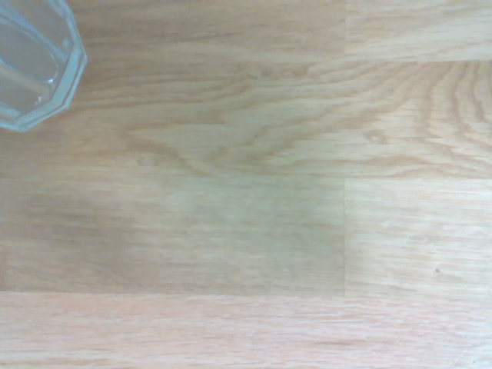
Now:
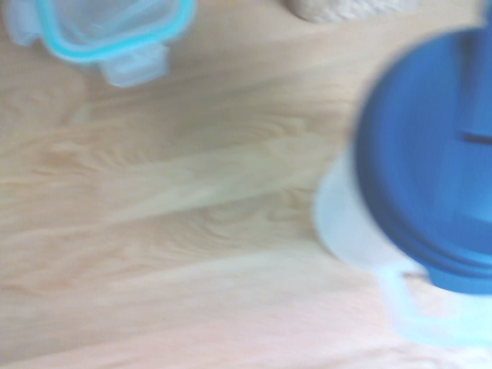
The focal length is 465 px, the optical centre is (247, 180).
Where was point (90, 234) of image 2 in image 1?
[312, 73]
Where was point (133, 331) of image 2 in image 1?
[370, 281]
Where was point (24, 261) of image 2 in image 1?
[177, 100]
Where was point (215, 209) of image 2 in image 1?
out of view
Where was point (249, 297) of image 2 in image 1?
out of view
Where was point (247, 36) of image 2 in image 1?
out of view
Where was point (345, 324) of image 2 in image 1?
out of view
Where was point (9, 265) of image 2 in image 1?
[148, 101]
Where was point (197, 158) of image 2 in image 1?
out of view
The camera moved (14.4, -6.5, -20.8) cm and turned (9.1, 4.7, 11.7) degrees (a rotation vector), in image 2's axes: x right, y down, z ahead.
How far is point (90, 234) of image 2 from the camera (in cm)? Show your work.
Same point in image 1: (312, 73)
Lens distortion: small
Without the rotation = (312, 73) rotated by (-9.1, -4.7, -11.7) degrees = (258, 142)
Shift in x = 258 - 90 = 168 px
Pixels from centre = 258 - 247 = 11 px
Depth = (focal length × move right - pixels from centre × move ahead) / shift = (465 × 14.4 - 11 × (-20.8)) / 168 = (6696 - (-228.8)) / 168 = 6924.8 / 168 = 41.2 cm
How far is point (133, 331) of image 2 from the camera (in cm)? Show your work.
Same point in image 1: (370, 281)
Lens distortion: small
Without the rotation = (370, 281) rotated by (-9.1, -4.7, -11.7) degrees = (360, 334)
Shift in x = 360 - 133 = 227 px
Pixels from centre = 360 - 247 = 113 px
Depth = (focal length × move right - pixels from centre × move ahead) / shift = (465 × 14.4 - 113 × (-20.8)) / 227 = (6696 - (-2350.4)) / 227 = 9046.4 / 227 = 39.9 cm
